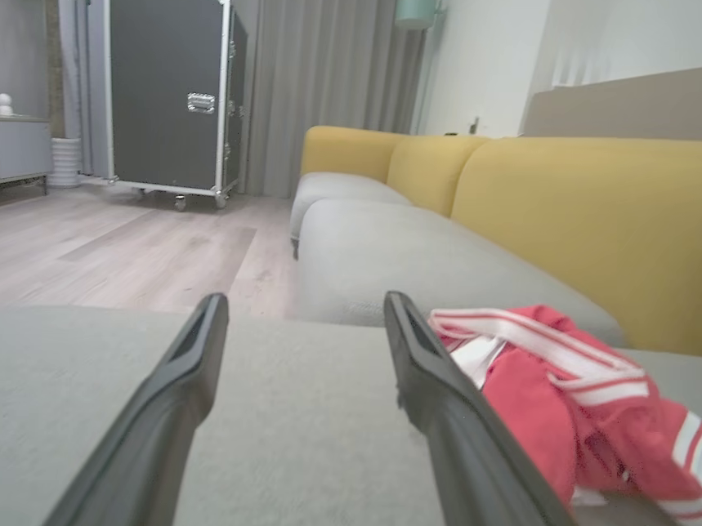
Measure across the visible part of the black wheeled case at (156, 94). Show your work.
Physical span ≈ 73.8 cm
Opposite edges: (107, 95), (229, 93)
Apparent span = √((229 - 107)² + (95 - 93)²) = 122 px
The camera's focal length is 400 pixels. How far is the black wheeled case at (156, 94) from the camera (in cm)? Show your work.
Distance = focal length · physical span / apparent span = 400 · 73.8 / 122 = 242.0 cm
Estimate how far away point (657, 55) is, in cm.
135.3
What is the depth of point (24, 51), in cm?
272.0
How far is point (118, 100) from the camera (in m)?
2.40
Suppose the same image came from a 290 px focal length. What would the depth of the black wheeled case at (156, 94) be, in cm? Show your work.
Distance = focal length · physical span / apparent span = 290 · 73.8 / 122 = 175.4 cm
